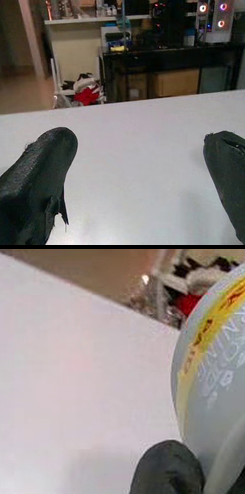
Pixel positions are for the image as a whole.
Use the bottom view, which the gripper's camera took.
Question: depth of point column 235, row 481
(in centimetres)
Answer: 7.5 cm

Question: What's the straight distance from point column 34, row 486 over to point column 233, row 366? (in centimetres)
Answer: 22.5 cm

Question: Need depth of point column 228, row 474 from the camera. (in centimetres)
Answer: 7.5 cm

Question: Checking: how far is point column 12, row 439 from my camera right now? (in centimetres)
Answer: 32.6 cm

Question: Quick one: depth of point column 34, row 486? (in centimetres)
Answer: 29.4 cm

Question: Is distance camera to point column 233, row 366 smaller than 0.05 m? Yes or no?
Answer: No

